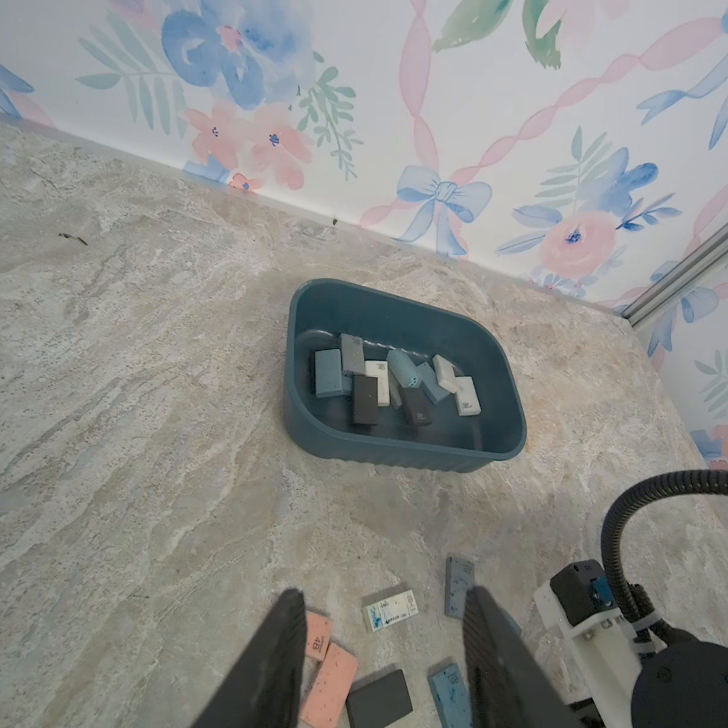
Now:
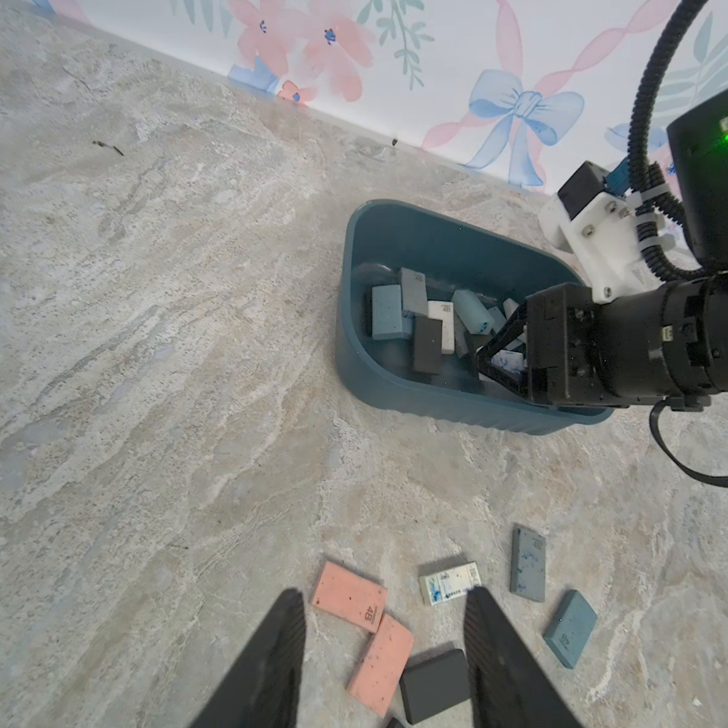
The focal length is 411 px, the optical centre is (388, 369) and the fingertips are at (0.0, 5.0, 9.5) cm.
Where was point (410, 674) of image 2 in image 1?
[355, 696]
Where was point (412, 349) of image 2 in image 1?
[352, 404]
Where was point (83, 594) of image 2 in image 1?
[49, 648]
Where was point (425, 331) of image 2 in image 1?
[363, 387]
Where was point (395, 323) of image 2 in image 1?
[336, 382]
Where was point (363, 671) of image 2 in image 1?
[312, 696]
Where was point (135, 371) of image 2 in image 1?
[98, 439]
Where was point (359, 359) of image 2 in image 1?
[303, 416]
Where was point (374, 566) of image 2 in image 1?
[321, 600]
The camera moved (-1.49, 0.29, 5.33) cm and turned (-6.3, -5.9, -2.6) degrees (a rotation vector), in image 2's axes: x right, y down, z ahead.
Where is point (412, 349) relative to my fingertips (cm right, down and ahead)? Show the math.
Same point in image 1: (352, 404)
Lens distortion: small
Without the rotation = (352, 404) rotated by (6.3, 5.9, 2.6) degrees = (394, 358)
Parallax in x = 394 - 412 = -18 px
Pixels from centre = 394 - 388 = 6 px
Depth = (focal length × move right - pixels from centre × move ahead) / parallax = (411 × (-1.49) - 6 × 5.33) / (-18) = (-612.39 - 31.98) / (-18) = -644.37 / (-18) = 35.8 cm
Right of the camera = (x - centre x) × depth / focal length = (412 - 388) × 35.8 / 411 = 2.1 cm
Down from the camera = (y - centre y) × depth / focal length = (349 - 369) × 35.8 / 411 = -1.7 cm
Offset = (right, down, depth) - fingertips = (2.1, -1.7, 35.8) - (0.0, 5.0, 9.5) = (2.1, -6.7, 26.3) cm
Would the fingertips close on that exact spot? no
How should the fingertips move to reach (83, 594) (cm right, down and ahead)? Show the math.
Same point in image 1: (49, 648)
Lens distortion: small
Without the rotation = (49, 648) rotated by (6.3, 5.9, 2.6) degrees = (122, 557)
Parallax in x = 122 - 83 = 39 px
Pixels from centre = 122 - 388 = -266 px
Depth = (focal length × move right - pixels from centre × move ahead) / parallax = (411 × (-1.49) - (-266) × 5.33) / 39 = (-612.39 - (-1417.78)) / 39 = 805.39 / 39 = 20.7 cm
Right of the camera ≈ -15.4 cm
Down from the camera ≈ 10.6 cm
Offset = (right, down, depth) - fingertips = (-15.4, 10.6, 20.7) - (0.0, 5.0, 9.5) = (-15.4, 5.6, 11.2) cm
Would the fingertips close on that exact spot? no
